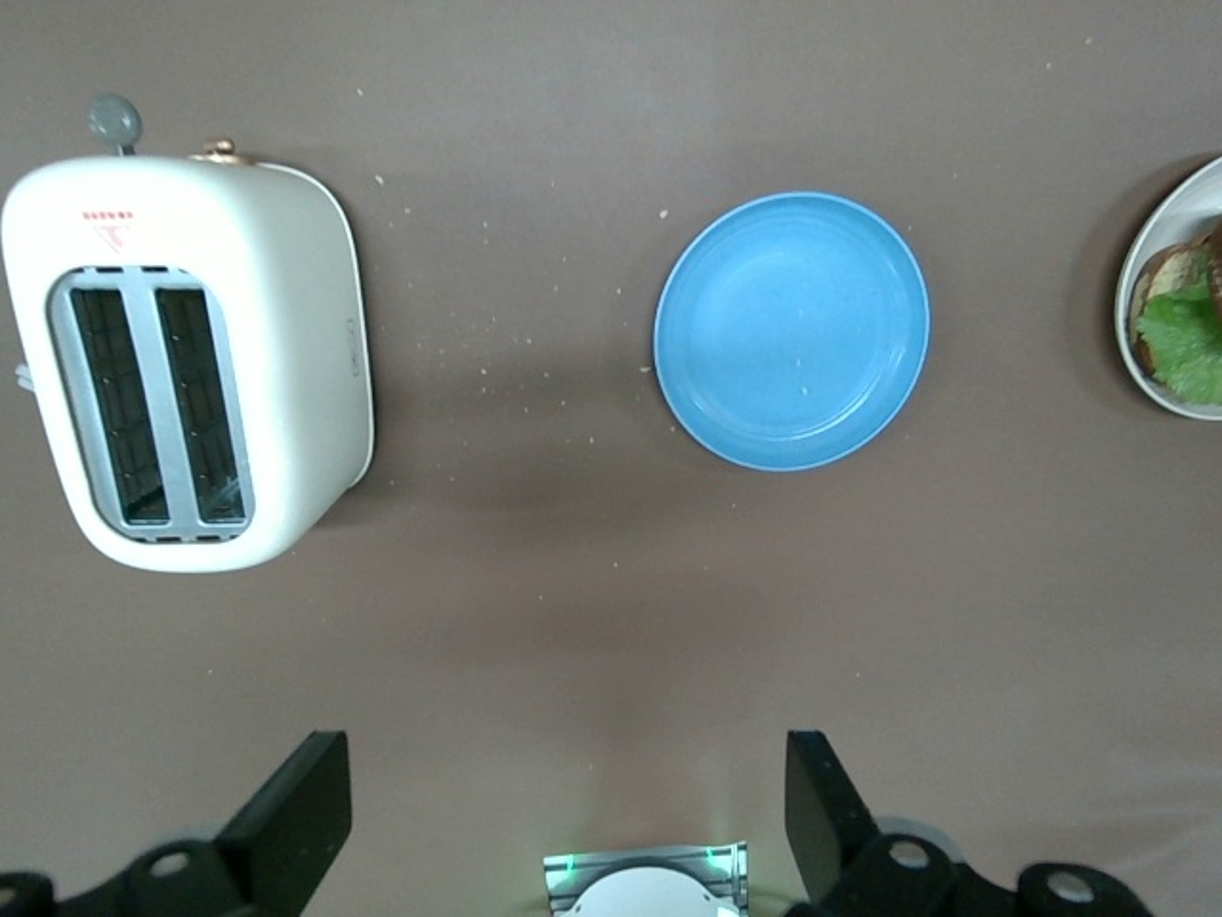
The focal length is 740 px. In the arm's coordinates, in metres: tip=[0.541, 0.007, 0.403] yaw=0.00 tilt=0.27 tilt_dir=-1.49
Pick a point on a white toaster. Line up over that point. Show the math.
White toaster: at (188, 287)
Going straight down, the gripper lands at: (588, 359)
Offset right in the picture ≈ -0.197 m
Offset up in the picture ≈ 0.076 m
Picture right, in the arm's axes = (cos(yaw), sin(yaw)) = (cos(0.00), sin(0.00)) = (1.000, 0.000)
Picture up, in the arm's axes = (-sin(yaw), cos(yaw)) = (0.000, 1.000)
Move = offset right × picture right + offset up × picture up = -0.197 × (1.000, 0.000) + 0.076 × (0.000, 1.000) = (-0.197, 0.076) m
New position = tip + move = (0.541, 0.007) + (-0.197, 0.076) = (0.344, 0.083) m
Distance to move = √((-0.197)² + 0.076²) = 0.211 m
Lined up to begin with (within 0.02 m)? 0.211 ≥ 0.02, so no
